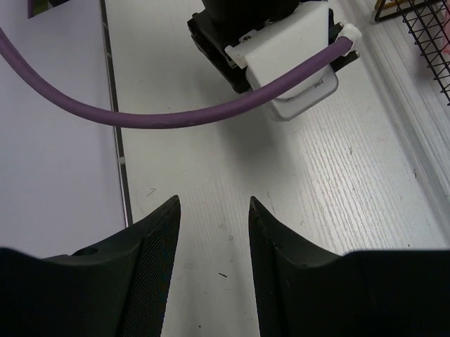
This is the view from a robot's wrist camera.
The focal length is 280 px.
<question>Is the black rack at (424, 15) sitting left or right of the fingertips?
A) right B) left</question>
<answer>A) right</answer>
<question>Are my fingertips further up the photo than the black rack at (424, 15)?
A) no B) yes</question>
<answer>A) no</answer>
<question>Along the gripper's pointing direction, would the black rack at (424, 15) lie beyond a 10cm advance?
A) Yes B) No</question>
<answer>A) Yes</answer>
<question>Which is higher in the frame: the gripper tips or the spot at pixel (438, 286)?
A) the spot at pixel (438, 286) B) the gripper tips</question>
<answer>B) the gripper tips</answer>
